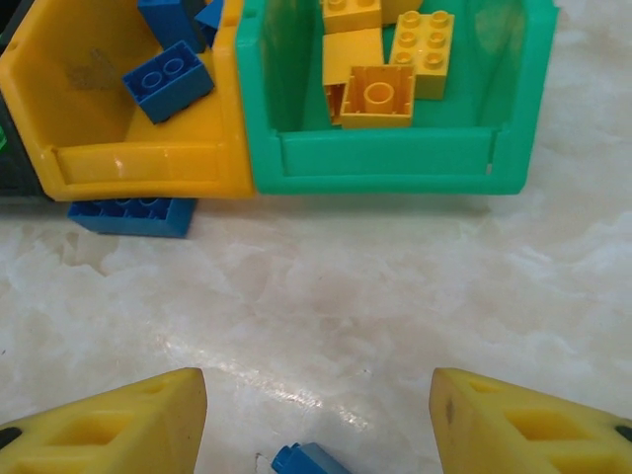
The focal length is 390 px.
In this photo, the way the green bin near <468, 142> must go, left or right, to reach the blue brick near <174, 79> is left.
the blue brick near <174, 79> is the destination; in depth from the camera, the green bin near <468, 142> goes farther
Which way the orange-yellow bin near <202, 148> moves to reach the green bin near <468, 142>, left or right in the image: right.
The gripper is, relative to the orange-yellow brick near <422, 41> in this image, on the left.
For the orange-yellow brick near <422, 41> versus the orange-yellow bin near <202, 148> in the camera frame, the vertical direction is up.
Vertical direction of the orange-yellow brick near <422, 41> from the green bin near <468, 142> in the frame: up
